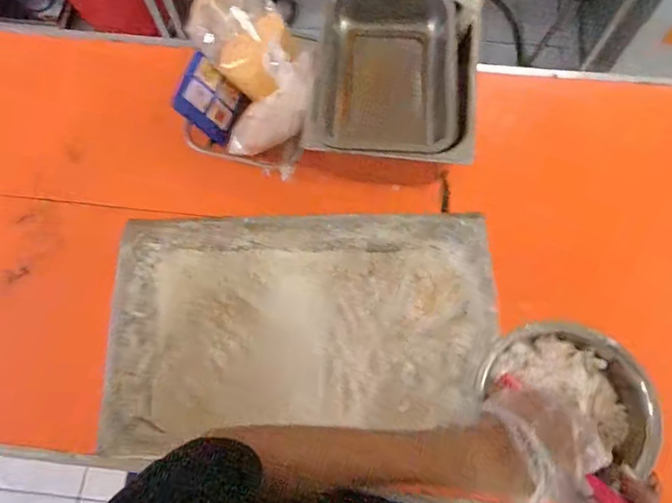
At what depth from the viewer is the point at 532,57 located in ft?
5.878

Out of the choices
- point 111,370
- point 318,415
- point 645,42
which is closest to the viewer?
point 111,370

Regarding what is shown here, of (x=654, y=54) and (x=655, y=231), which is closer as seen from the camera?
(x=655, y=231)

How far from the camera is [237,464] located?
0.489m

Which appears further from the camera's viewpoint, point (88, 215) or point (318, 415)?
point (88, 215)

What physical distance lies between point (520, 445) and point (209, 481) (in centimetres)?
29.9

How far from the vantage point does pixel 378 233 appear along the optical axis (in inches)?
29.43

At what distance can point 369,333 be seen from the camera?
2.530ft

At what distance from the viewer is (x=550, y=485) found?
16.17 inches

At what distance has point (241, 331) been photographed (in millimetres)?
791

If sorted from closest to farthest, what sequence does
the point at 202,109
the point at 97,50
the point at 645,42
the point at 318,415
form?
the point at 318,415 < the point at 202,109 < the point at 97,50 < the point at 645,42

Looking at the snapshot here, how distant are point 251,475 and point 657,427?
407 millimetres

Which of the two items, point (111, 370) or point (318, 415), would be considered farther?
point (318, 415)

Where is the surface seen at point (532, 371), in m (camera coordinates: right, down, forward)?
(0.213, 0.130, 0.523)

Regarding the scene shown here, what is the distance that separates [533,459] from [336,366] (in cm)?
38.6

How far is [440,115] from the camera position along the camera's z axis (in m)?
0.768

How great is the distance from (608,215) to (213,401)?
0.896 meters

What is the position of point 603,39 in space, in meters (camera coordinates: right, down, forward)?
(0.871, -0.691, 1.567)

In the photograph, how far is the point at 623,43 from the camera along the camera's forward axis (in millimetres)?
1510

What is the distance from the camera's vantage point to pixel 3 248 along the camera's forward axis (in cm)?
90.9

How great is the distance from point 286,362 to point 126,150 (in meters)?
0.651

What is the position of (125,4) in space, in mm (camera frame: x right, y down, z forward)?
(-883, -1039, 2021)

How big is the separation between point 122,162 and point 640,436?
1067 mm
